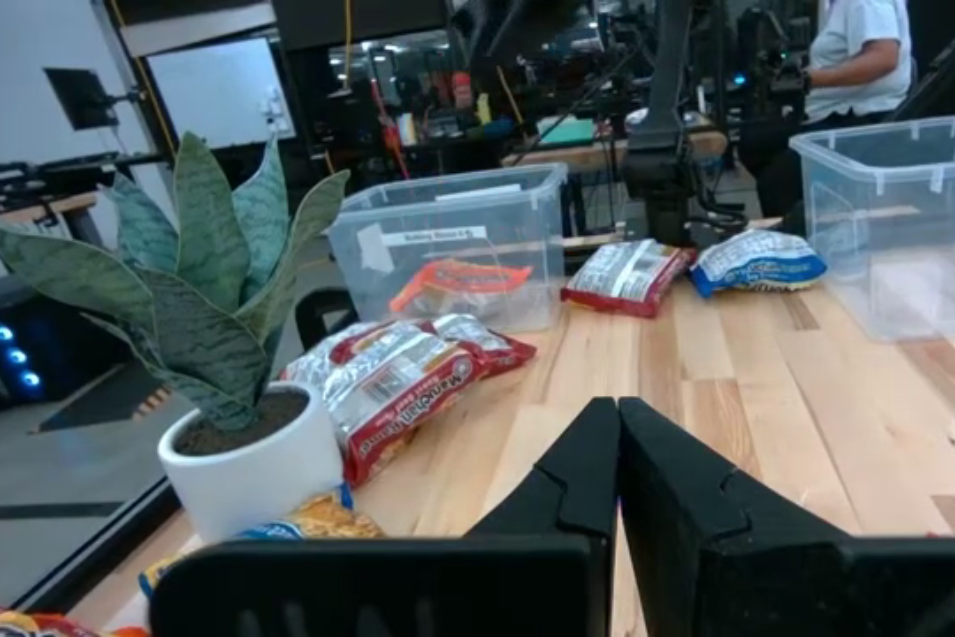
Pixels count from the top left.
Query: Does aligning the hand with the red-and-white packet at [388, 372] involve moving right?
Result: No.
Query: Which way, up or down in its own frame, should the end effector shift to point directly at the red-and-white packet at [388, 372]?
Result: Move the gripper down.
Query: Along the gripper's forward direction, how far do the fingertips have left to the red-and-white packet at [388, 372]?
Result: 306 millimeters from the fingertips.
